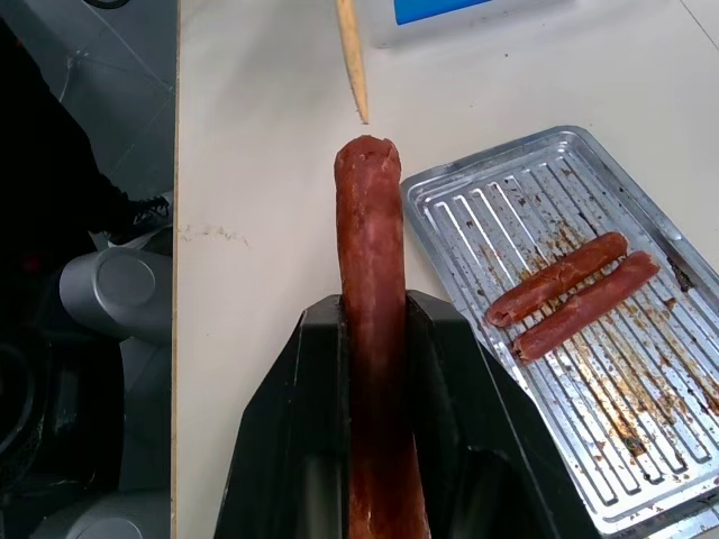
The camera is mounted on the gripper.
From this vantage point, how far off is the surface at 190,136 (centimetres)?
34.1 cm
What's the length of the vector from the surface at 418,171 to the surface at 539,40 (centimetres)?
15.6 cm
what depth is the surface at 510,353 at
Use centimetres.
24.3 cm
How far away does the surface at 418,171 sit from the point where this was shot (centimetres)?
30.3 cm
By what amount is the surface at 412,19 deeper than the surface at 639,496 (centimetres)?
10.3 cm
